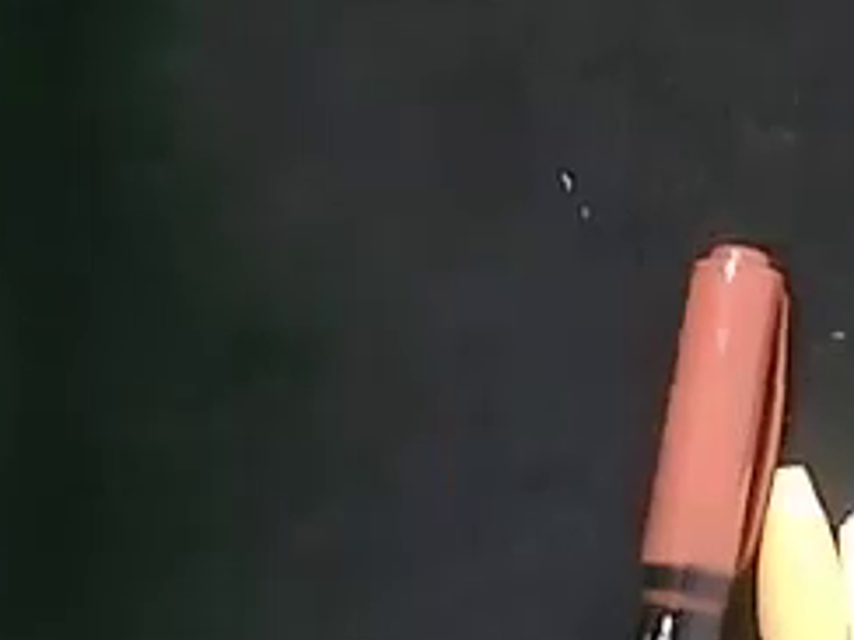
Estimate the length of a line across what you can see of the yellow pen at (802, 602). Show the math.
Physical size ~ 1.1 cm
Opposite edges: (759, 605), (846, 599)
Apparent size = sqrt((846 - 759)**2 + (605 - 599)**2) = 87 px
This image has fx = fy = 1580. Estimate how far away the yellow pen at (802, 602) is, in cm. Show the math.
Depth = focal length * physical size / apparent size = 1580 * 1.1 / 87 = 20.0 cm
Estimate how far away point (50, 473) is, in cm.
20.1
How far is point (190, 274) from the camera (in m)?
0.204
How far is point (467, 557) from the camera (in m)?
0.204
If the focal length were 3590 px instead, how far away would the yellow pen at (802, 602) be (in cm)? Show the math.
Depth = focal length * physical size / apparent size = 3590 * 1.1 / 87 = 45.4 cm
